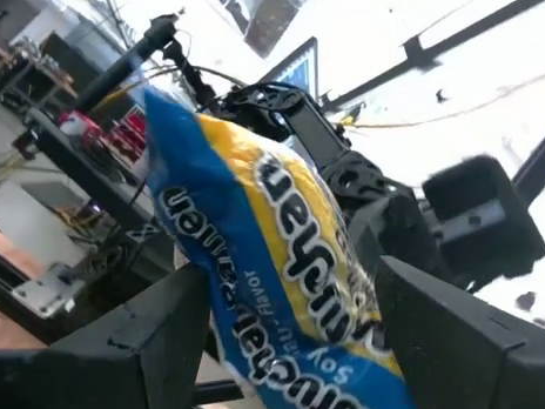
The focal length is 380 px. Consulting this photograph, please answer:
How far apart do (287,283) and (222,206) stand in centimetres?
2.5

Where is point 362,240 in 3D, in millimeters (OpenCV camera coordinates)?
(39, 16, 168)

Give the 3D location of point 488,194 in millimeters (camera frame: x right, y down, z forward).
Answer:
(116, -5, 207)

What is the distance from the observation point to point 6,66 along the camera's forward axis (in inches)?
158.53

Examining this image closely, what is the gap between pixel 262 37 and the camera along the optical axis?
11.447 ft

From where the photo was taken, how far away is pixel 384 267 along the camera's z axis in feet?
0.331

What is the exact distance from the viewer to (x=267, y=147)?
0.100 m

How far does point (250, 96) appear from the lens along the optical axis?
1.683 feet

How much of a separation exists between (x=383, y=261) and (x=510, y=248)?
0.135 meters

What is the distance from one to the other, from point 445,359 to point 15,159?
1.152 m

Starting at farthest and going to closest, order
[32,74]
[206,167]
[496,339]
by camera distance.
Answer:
[32,74], [206,167], [496,339]

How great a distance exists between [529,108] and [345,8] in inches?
55.23

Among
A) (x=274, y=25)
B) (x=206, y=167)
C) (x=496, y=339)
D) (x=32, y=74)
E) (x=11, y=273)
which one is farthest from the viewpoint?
(x=32, y=74)

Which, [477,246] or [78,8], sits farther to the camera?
[78,8]

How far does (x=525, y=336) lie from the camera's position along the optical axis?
6.3 centimetres

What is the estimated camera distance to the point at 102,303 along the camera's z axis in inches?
18.45

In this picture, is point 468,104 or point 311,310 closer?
point 311,310

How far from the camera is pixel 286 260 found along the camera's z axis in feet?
0.313

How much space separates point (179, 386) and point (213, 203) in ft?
0.135

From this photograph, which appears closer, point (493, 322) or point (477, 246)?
point (493, 322)

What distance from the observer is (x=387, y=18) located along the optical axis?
2.535m

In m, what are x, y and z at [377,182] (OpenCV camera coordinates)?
(0.088, -0.018, 0.323)

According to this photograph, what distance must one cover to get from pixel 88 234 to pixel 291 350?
393.1cm
